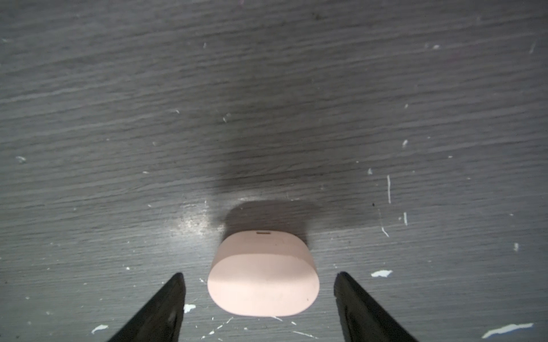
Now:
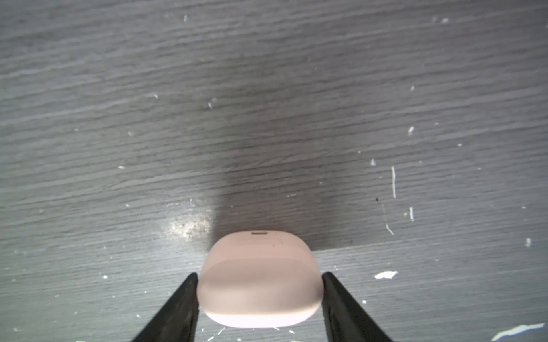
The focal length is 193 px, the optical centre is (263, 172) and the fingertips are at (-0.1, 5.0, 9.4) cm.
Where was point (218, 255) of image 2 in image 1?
[225, 251]
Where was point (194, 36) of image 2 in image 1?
[212, 61]
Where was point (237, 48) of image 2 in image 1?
[249, 71]
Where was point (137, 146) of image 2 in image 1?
[159, 154]
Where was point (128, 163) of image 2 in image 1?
[151, 169]
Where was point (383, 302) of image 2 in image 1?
[379, 298]
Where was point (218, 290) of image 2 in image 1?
[227, 283]
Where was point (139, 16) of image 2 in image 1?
[165, 44]
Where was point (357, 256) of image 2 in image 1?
[355, 256]
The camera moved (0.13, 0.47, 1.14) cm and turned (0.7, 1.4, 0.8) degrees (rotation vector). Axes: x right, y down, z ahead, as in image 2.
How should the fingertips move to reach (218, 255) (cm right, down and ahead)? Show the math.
Same point in image 1: (225, 251)
Lens distortion: small
With the camera's turn undone = (225, 251) rotated by (-0.7, -1.4, -0.8) degrees = (221, 255)
Shift in x = 221 − 218 = 3 px, too small to triangulate
Depth ≈ 9.0 cm
Right of the camera ≈ -2.1 cm
Down from the camera ≈ 3.6 cm
Offset = (right, down, depth) − fingertips = (-2.1, 3.6, 9.0) − (-0.1, 5.0, 9.4) = (-2.0, -1.4, -0.4) cm
Between the fingers? maybe
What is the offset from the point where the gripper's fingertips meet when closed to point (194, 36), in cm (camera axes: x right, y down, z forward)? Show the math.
Same point in image 1: (212, 61)
Lens distortion: small
With the camera's turn undone = (212, 61) rotated by (-0.7, -1.4, -0.8) degrees = (206, 64)
Shift in y = 64 − 36 = 28 px
Pixels from centre = 64 − 172 = -108 px
Depth = (focal length × move down − pixels from centre × move ahead) ÷ shift = (193 × 0.47 − (-108) × 1.14) ÷ 28 = (90.71 − (-123.12)) ÷ 28 = 213.83 ÷ 28 = 7.6 cm
Right of the camera ≈ -2.7 cm
Down from the camera ≈ -5.0 cm
Offset = (right, down, depth) − fingertips = (-2.7, -5.0, 7.6) − (-0.1, 5.0, 9.4) = (-2.6, -10.0, -1.8) cm
Between the fingers? no
